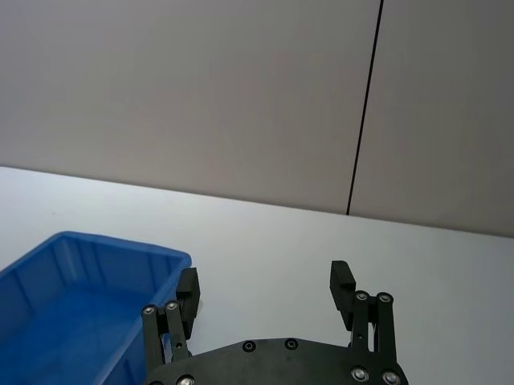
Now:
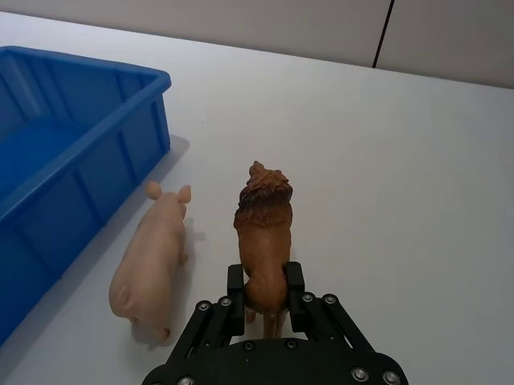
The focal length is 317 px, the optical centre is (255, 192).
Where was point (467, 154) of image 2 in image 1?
[430, 298]
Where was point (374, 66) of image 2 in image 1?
[348, 213]
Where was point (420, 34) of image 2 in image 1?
[380, 191]
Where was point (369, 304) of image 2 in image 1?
out of view
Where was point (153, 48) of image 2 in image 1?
[166, 203]
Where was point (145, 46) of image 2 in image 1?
[159, 201]
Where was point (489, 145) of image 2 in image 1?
[447, 288]
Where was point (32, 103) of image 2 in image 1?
[73, 271]
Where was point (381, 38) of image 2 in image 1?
[350, 193]
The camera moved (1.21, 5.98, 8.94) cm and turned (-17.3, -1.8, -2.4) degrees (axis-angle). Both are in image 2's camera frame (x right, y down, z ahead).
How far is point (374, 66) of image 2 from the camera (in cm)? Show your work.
In image 1: (348, 213)
Lens distortion: small
With the camera's turn undone = (348, 213) rotated by (17.3, 1.8, 2.4) degrees = (362, 120)
Disparity in y = 120 - 66 = 54 px
Pixels from centre = 120 - 192 = -72 px
Depth = (focal length × move down - pixels from centre × move ahead) / disparity = (317 × 5.98 - (-72) × 8.94) / 54 = (1895.66 - (-643.68)) / 54 = 2539.34 / 54 = 47.0 cm
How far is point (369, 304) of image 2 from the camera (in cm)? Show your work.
In image 1: out of view, so can't triangulate
Estimated depth ≈ 20.5 cm
